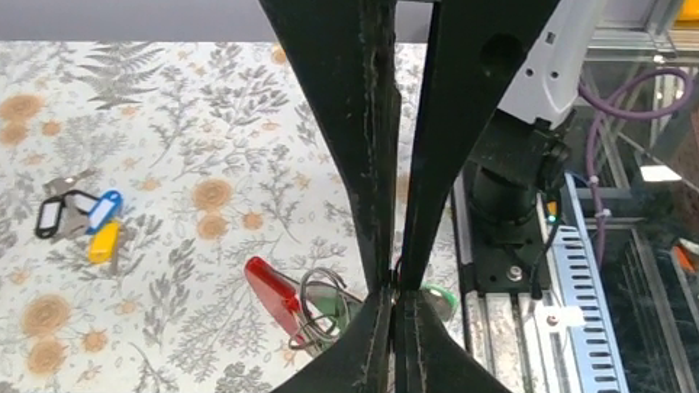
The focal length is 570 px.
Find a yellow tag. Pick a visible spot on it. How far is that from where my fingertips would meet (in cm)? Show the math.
Where the fingertips would meet: pixel (390, 301), depth: about 14.9 cm
Yellow tag: pixel (103, 244), depth: about 52.9 cm
Forward = object depth - fingertip depth = 52.9 - 14.9 = 38.0 cm
Right of the fingertips: about -28.1 cm
Down from the fingertips: about -0.6 cm
Straight-line distance = sqrt(forward^2 + right^2 + down^2) = sqrt(38.0^2 + (-28.1)^2 + (-0.6)^2) = 47.3 cm
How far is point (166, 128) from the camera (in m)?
0.621
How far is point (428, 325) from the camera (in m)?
0.112
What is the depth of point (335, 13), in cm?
8.8
